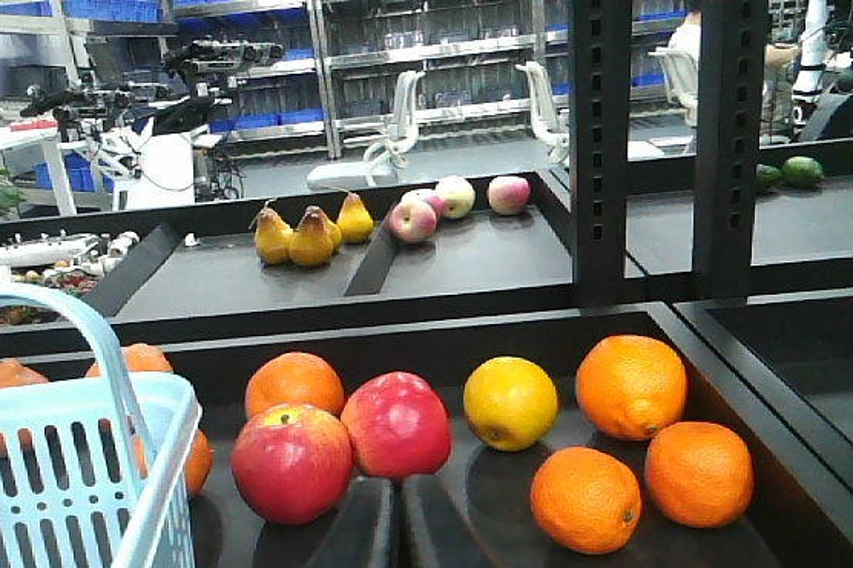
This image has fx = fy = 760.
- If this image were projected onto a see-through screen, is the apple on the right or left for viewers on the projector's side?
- Left.
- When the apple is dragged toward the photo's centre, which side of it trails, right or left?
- Left.
